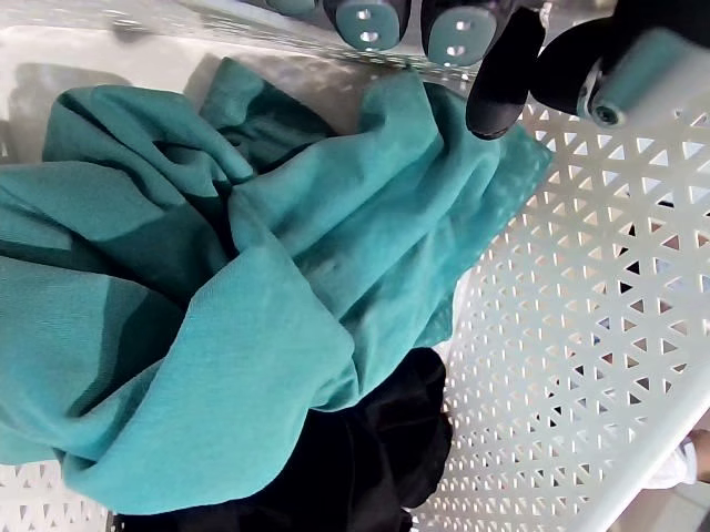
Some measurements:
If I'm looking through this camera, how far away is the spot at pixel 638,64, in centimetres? 4.2 centimetres
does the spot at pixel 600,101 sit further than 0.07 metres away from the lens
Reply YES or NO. NO
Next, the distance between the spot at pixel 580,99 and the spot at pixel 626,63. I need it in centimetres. 1.4 centimetres
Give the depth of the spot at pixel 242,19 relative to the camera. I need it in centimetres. 9.3 centimetres
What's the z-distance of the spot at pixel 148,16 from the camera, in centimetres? 9.7 centimetres
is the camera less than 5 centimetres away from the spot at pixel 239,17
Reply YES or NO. NO
